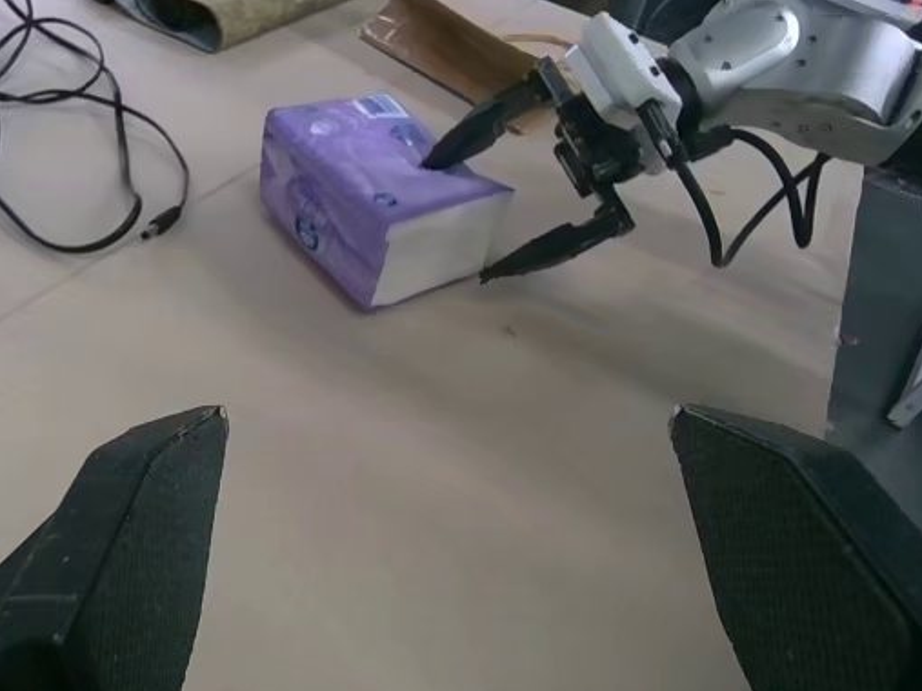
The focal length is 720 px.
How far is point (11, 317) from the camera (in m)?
0.342
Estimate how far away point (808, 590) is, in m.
0.069
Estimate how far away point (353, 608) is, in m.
0.269
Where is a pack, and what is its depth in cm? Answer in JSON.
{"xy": [366, 202], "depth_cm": 35.6}
